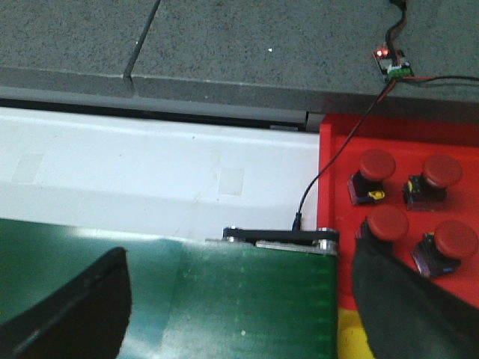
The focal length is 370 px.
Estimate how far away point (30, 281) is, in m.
0.349
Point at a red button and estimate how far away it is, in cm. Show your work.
Location: (456, 239)
Endpoints: (456, 221), (456, 258)
Apparent size = 258 - 221 = 37 px
Actual size ≈ 3.5 cm
Depth = focal length * actual size / apparent size = 370 * 3.5 / 37 = 35.0 cm
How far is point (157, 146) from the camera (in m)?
0.506
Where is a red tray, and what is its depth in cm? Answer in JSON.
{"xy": [409, 140], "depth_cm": 48.0}
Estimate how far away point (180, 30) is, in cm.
48.2
